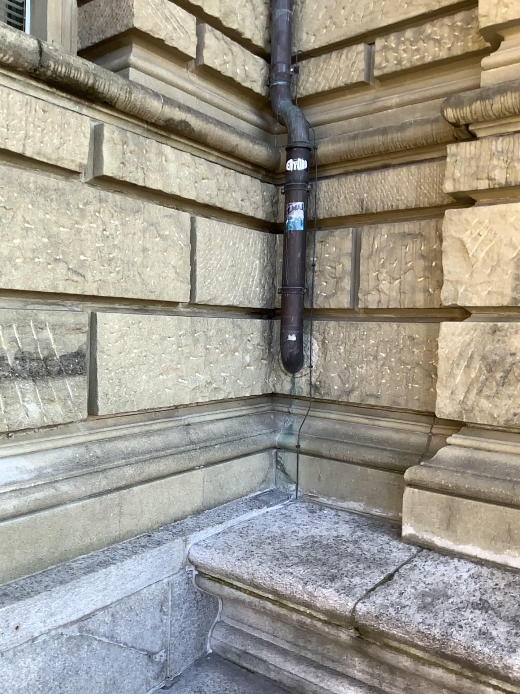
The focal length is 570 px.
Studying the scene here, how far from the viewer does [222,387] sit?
122 inches

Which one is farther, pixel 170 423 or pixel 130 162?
pixel 170 423

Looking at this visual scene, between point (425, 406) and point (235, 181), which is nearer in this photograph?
point (425, 406)

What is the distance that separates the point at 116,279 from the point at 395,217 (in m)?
1.46

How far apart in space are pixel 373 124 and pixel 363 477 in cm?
188

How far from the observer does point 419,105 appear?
297 centimetres

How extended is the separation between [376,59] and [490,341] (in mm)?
1708

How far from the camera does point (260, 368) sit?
3387mm

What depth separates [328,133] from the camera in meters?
3.27

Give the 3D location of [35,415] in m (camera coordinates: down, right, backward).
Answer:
(0.28, -0.85, -2.17)

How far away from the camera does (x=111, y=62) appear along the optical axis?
2.69 meters

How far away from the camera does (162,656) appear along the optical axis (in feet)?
8.03

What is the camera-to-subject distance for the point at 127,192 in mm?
2551

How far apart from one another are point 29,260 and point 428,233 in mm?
1863

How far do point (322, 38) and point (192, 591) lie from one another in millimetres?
3043

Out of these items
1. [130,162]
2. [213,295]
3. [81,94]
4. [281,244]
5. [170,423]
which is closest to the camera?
[81,94]

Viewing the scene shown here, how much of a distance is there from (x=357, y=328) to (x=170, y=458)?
1.20m

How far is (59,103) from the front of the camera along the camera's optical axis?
7.48 ft

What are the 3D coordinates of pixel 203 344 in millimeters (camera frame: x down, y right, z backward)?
(25, -290, -2973)

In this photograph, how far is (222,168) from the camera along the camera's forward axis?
3.08 m

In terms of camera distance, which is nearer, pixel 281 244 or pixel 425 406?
pixel 425 406

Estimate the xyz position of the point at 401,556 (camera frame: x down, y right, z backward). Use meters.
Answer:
(0.91, 0.60, -2.42)

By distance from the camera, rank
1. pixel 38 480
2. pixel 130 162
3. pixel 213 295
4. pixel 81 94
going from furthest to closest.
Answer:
pixel 213 295, pixel 130 162, pixel 81 94, pixel 38 480
